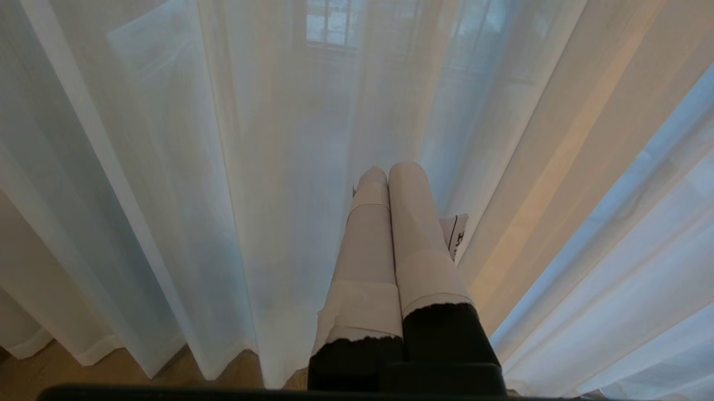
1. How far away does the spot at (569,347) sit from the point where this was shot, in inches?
34.3 in
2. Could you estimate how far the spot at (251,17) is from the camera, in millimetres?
373 mm
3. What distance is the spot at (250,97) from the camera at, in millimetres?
428 mm
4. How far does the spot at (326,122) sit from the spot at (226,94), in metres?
0.121 m
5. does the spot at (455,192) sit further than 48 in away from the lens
no
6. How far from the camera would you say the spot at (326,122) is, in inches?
17.6 in
